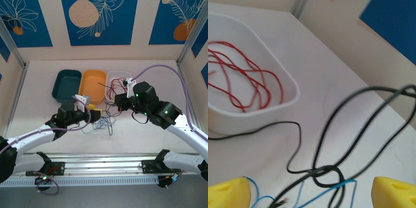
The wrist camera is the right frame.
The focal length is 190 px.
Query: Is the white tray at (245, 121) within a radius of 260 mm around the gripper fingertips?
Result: yep
